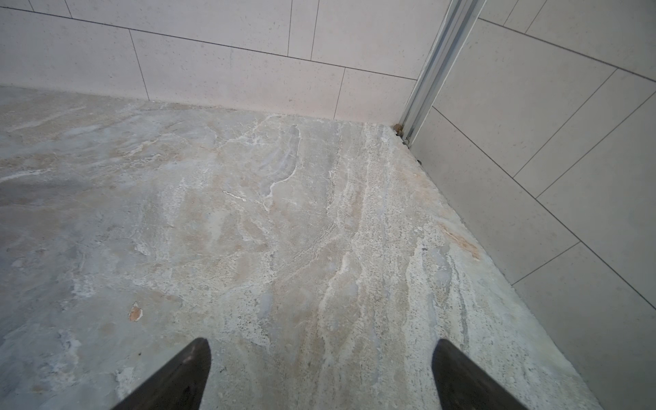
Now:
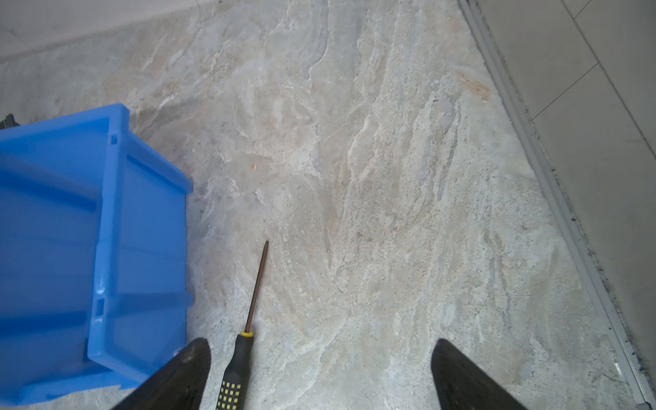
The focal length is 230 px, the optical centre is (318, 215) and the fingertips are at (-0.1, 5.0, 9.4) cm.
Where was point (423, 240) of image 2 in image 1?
out of view
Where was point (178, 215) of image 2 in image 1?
out of view
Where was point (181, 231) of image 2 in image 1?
out of view
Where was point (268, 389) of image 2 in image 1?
out of view
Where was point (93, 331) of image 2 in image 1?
out of view
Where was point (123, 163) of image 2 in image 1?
out of view
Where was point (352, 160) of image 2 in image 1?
[327, 320]
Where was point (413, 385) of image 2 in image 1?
out of view
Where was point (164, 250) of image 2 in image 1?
out of view
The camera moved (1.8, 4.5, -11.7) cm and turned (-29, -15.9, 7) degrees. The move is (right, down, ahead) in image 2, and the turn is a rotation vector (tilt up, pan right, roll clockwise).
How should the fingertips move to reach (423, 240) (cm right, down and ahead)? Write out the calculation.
Match in image 1: out of view, so can't triangulate
Depth ≈ 26.6 cm
Right of the camera ≈ 12.1 cm
Down from the camera ≈ 2.7 cm
Offset = (right, down, depth) − fingertips = (12.1, 2.7, 26.6) − (-0.1, 5.0, 9.4) = (12.2, -2.3, 17.2) cm
Would the fingertips close on that exact spot? no
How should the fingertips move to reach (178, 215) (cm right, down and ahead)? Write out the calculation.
Match in image 1: out of view, so can't triangulate
Depth ≈ 28.5 cm
Right of the camera = (x − centre x) × depth ÷ focal length = (178 − 318) × 28.5 ÷ 230 = -17.3 cm
Down from the camera = (y − centre y) × depth ÷ focal length = (215 − 215) × 28.5 ÷ 230 = 0.0 cm
Offset = (right, down, depth) − fingertips = (-17.3, 0.0, 28.5) − (-0.1, 5.0, 9.4) = (-17.2, -5.0, 19.1) cm
Would the fingertips close on that exact spot? no
